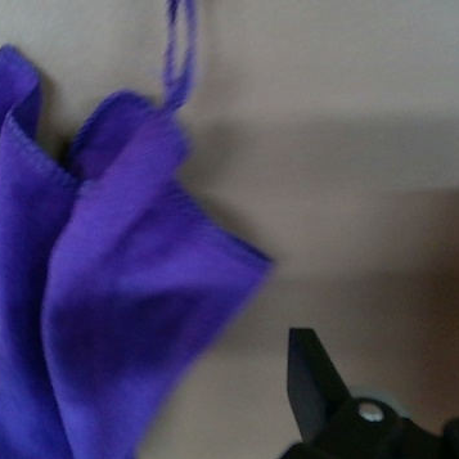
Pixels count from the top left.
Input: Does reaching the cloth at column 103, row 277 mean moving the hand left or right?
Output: Left.
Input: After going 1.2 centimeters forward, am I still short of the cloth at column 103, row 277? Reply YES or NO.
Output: YES.
